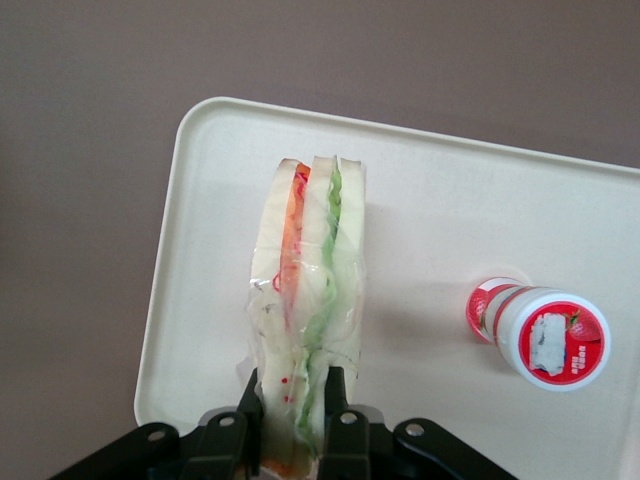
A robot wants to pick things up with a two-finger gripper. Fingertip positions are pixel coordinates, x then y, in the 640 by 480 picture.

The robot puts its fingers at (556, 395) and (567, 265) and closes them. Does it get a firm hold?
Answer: Yes

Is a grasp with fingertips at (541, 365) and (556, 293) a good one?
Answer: No

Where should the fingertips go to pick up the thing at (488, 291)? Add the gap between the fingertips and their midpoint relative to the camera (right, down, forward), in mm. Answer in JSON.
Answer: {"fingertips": [[502, 383], [560, 273]], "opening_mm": 75, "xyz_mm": [126, 50, 233]}

